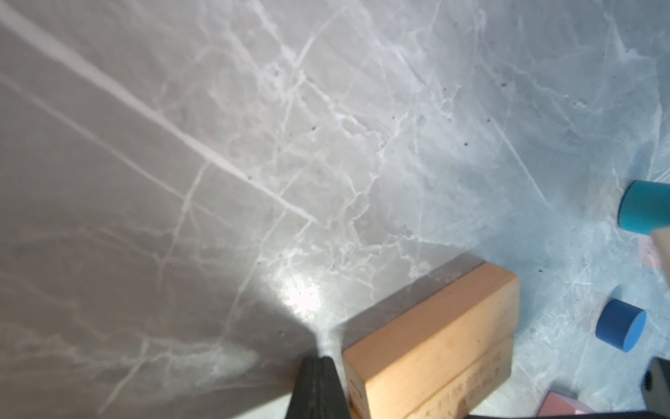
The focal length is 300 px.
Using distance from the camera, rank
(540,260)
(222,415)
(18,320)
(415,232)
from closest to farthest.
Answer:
(18,320) < (222,415) < (415,232) < (540,260)

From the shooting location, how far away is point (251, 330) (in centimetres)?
8.4

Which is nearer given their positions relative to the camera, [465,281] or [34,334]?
[34,334]

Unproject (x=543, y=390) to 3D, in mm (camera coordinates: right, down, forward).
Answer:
(133, 109, 201)

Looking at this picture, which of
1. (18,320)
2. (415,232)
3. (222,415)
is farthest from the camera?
(415,232)

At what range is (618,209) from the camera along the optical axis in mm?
191

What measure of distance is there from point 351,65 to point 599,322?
0.831 ft

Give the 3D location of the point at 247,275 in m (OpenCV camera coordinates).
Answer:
(-0.024, 0.017, 0.080)

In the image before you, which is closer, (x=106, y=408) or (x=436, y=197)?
(x=106, y=408)

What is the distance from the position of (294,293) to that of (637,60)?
0.202 meters

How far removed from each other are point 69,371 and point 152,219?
0.120 feet

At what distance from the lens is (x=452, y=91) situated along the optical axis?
0.101 metres

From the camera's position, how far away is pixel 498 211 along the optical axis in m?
0.130

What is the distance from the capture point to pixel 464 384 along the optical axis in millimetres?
119

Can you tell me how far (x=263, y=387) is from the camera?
0.091m

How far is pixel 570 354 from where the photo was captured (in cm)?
20.9

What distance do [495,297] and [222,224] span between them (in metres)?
0.103

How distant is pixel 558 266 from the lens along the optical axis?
0.170m

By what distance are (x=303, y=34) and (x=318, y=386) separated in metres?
0.084

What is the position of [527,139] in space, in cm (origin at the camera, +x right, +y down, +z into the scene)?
(7.9, -2.7, 12.8)

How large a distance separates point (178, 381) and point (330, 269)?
0.050 meters

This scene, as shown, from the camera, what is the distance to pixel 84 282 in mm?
61

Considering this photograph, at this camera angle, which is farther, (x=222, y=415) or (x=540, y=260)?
(x=540, y=260)
